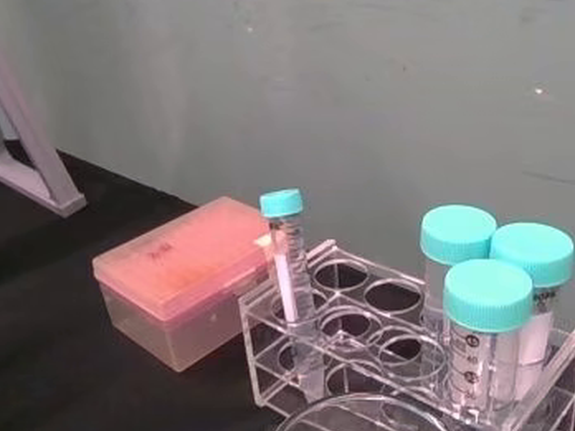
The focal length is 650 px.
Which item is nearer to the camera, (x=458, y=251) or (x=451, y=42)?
(x=458, y=251)

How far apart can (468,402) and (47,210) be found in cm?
47.8

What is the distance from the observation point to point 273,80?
0.877 m

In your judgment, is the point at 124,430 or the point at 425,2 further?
the point at 425,2

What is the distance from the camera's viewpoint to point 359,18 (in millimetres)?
735

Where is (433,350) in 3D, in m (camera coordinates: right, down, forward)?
(0.071, 0.065, 0.311)

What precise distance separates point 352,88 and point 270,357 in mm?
490

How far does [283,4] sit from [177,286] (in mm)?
516

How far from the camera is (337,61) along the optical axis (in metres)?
0.786

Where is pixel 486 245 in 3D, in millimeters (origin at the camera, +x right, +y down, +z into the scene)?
(87, 13, 281)

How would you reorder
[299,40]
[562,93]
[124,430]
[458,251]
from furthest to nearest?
[299,40], [562,93], [124,430], [458,251]

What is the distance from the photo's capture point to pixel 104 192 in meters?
0.651

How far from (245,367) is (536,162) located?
404 millimetres

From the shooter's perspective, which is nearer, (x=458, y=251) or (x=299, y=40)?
(x=458, y=251)

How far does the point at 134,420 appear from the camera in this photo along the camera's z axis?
37.9cm

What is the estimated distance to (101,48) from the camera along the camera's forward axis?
1.155 m

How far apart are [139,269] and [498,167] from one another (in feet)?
1.403

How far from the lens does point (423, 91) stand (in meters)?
0.716

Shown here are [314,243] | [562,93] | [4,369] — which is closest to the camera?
[4,369]

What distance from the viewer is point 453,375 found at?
0.267m

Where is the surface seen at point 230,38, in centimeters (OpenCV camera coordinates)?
(-7.8, -24.6, 90.6)

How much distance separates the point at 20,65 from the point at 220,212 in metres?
1.121

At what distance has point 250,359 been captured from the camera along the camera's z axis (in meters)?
0.361
